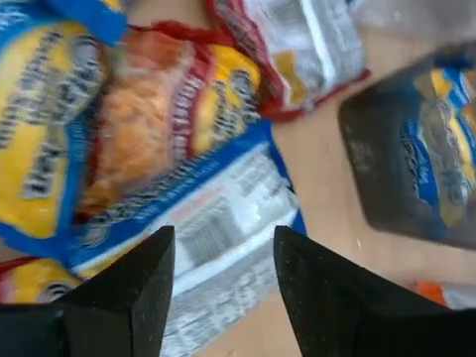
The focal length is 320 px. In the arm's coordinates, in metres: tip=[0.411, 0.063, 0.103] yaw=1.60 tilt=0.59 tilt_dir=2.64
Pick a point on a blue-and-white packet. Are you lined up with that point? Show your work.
Blue-and-white packet: pixel (200, 243)
Spot straight below the gripper: (182, 235)
Error right in the image ≈ 0.010 m
Error up in the image ≈ -0.004 m
Image right, in the arm's axes = (cos(yaw), sin(yaw)) = (cos(1.60), sin(1.60)) = (-0.029, 1.000)
Image up, in the arm's axes = (-sin(yaw), cos(yaw)) = (-1.000, -0.029)
Move = error right * image right + error up * image up = 0.010 * (-0.029, 1.000) + (-0.004) * (-1.000, -0.029) = (0.004, 0.010) m
New position = tip + move = (0.411, 0.063) + (0.004, 0.010) = (0.415, 0.073) m
Distance to move = sqrt(0.004^2 + 0.010^2) = 0.011 m
Lined up (within 0.02 m)? 0.011 < 0.02, so yes
